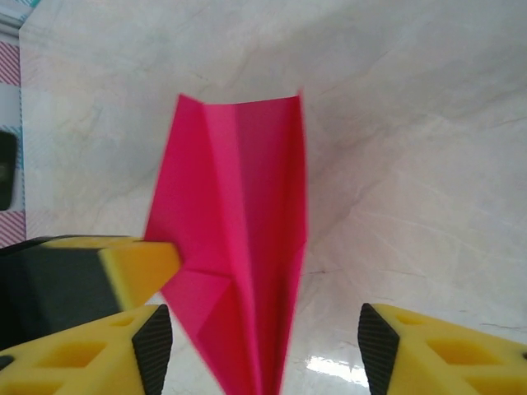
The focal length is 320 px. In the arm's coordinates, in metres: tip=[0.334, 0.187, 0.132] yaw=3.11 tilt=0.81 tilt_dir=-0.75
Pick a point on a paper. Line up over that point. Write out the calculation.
Paper: pixel (218, 217)
Spot straight below the gripper: (392, 263)
Gap right in the picture ≈ -0.066 m
Gap up in the picture ≈ 0.028 m
Picture right, in the arm's axes = (cos(yaw), sin(yaw)) = (cos(3.11), sin(3.11)) = (-1.000, 0.032)
Picture up, in the arm's axes = (-sin(yaw), cos(yaw)) = (-0.032, -1.000)
Move = gap right × picture right + gap up × picture up = -0.066 × (-1.000, 0.032) + 0.028 × (-0.032, -1.000) = (0.065, -0.030) m
Goal = tip + move = (0.334, 0.187) + (0.065, -0.030) = (0.399, 0.157) m
Length of the move = √(0.065² + (-0.030)²) = 0.072 m
Lined up already (within 0.02 m)? 0.072 ≥ 0.02, so no
